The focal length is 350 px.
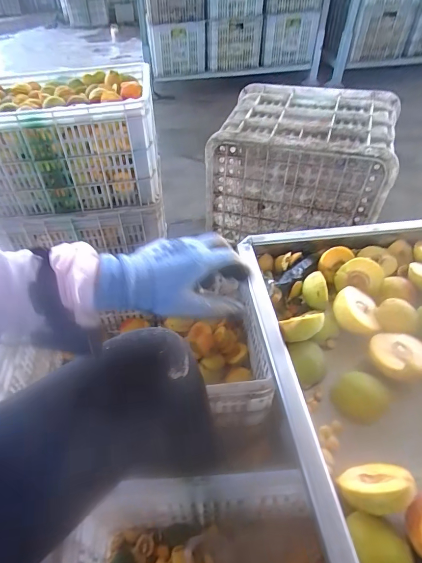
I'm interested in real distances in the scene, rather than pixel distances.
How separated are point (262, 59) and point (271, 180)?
6.808 ft

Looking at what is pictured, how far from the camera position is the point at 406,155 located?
5.624ft

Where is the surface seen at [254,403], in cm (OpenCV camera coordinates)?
(8.2, 23.5, 65.1)

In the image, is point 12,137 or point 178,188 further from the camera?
point 178,188

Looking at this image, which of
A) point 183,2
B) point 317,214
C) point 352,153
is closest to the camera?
point 352,153

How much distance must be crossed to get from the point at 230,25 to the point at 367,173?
2077 millimetres

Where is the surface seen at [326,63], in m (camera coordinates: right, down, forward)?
(0.739, -1.406, 2.471)

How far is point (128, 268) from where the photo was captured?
32.4 cm

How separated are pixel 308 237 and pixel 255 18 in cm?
221.8

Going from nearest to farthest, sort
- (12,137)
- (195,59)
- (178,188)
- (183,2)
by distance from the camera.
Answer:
(12,137), (178,188), (183,2), (195,59)

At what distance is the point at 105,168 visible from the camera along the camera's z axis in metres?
0.929

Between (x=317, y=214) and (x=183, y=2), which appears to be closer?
(x=317, y=214)

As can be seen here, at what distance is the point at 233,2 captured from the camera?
217.8cm

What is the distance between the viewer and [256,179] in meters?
0.753

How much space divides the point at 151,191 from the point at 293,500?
0.801m

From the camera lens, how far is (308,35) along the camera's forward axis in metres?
2.353

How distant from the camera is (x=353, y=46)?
7.864 feet

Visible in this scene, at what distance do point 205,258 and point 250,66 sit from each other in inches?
100.13

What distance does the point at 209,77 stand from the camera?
246.8 centimetres

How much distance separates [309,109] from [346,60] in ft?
6.663

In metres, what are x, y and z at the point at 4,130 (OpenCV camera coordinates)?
(-0.503, -0.361, 0.838)

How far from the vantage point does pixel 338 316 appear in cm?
47.3

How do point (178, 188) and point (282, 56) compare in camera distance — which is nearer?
point (178, 188)
